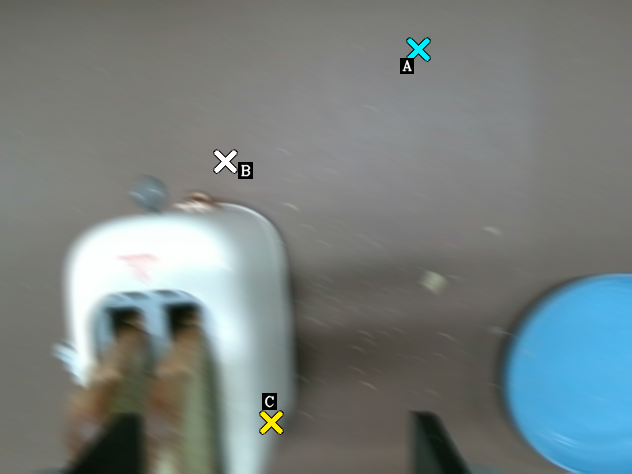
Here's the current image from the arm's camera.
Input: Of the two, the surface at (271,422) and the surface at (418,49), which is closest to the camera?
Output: the surface at (271,422)
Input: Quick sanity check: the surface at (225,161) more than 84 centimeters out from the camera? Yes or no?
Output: no
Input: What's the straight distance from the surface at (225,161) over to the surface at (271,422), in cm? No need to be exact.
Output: about 25 centimeters
